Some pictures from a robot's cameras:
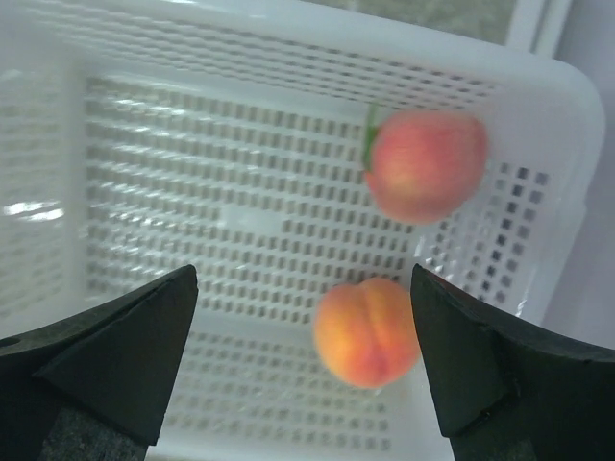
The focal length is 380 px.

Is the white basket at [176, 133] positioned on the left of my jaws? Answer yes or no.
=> yes
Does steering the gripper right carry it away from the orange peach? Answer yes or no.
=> no
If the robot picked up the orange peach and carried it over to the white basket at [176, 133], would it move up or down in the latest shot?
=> up
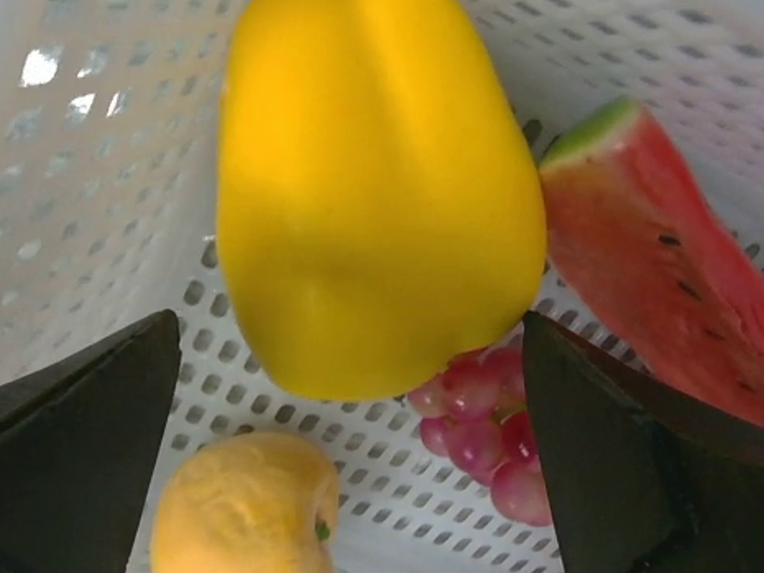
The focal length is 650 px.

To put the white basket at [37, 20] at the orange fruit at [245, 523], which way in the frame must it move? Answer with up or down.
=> down
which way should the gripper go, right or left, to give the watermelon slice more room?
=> left
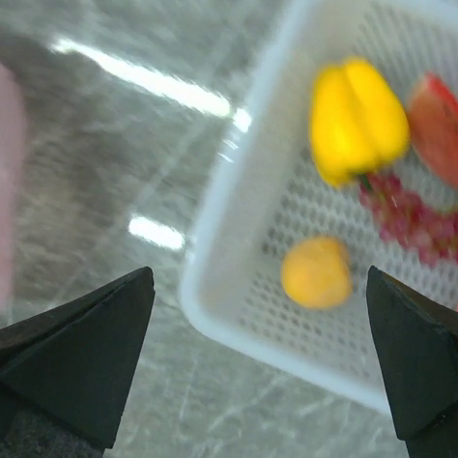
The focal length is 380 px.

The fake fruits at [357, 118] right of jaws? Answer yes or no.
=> yes
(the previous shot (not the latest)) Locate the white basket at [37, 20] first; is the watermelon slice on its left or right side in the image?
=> right
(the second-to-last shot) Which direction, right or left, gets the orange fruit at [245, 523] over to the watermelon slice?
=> right
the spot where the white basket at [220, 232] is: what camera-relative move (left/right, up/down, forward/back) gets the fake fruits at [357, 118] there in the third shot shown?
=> left 3.8 in, down 3.2 in and back 0.3 in
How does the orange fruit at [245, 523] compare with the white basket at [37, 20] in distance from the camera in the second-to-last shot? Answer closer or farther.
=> farther
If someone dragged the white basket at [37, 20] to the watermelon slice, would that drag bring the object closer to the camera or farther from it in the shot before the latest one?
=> farther
